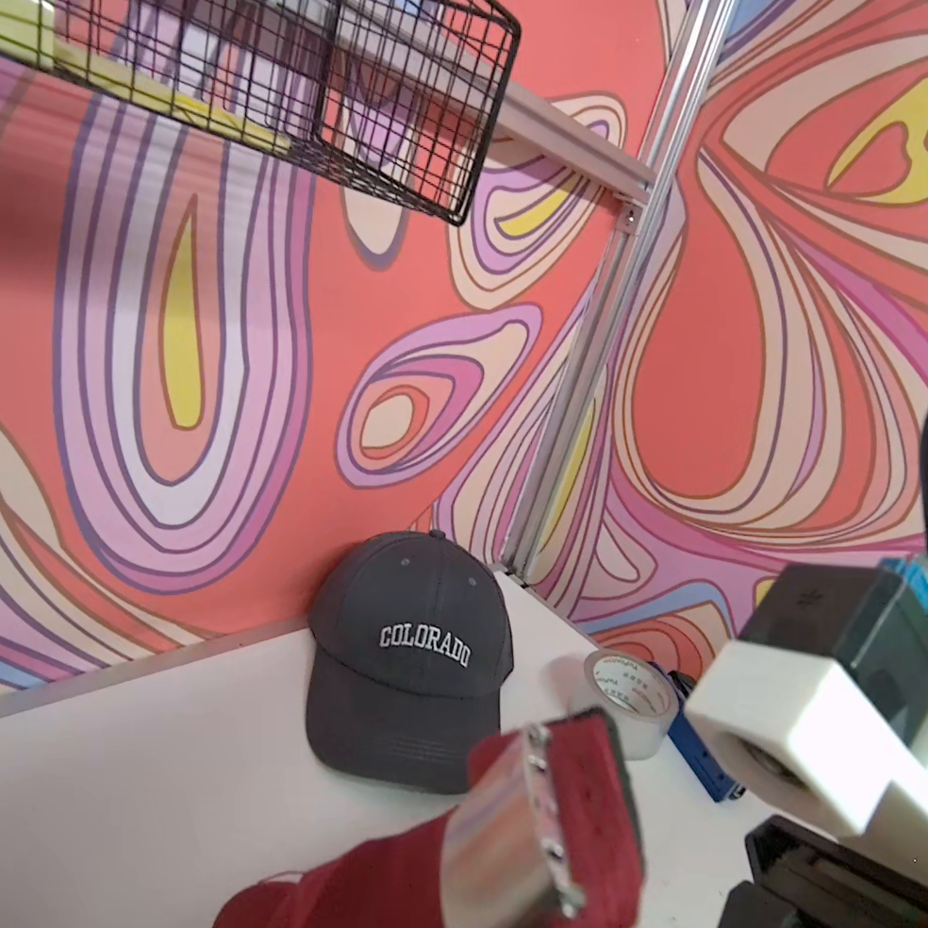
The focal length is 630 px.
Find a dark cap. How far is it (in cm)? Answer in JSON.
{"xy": [411, 615], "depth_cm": 53.2}
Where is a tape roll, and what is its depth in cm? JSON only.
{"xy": [624, 686], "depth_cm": 63.3}
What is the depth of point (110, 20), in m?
0.339
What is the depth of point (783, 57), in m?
0.613
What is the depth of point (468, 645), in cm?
54.6
